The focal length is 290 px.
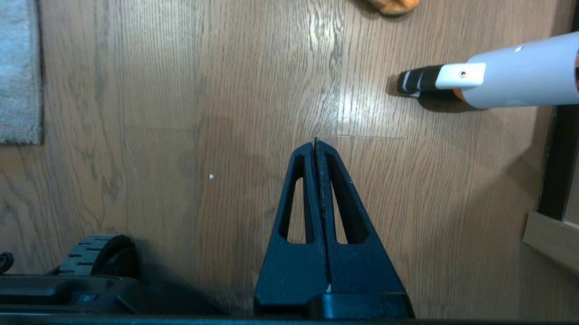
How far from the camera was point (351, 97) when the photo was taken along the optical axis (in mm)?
518

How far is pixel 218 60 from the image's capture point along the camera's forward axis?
0.511 m

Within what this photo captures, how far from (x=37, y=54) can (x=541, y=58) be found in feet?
2.455

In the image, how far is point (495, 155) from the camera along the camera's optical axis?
0.526 meters

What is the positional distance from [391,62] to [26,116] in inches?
25.82

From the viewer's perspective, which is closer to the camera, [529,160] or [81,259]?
[81,259]

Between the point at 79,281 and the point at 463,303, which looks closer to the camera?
the point at 79,281

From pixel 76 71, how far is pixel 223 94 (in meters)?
0.266

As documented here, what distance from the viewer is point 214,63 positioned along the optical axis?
20.15 inches

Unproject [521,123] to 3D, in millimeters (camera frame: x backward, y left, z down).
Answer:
(-519, -428, -68)

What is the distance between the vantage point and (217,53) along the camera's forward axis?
509 mm

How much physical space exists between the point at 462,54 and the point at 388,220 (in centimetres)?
32.7

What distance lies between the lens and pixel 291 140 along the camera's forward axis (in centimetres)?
52.8

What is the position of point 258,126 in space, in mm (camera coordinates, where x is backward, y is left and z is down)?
(-526, 52, -63)

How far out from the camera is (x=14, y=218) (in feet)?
1.817

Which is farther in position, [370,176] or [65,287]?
[370,176]

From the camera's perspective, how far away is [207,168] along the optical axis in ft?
1.762

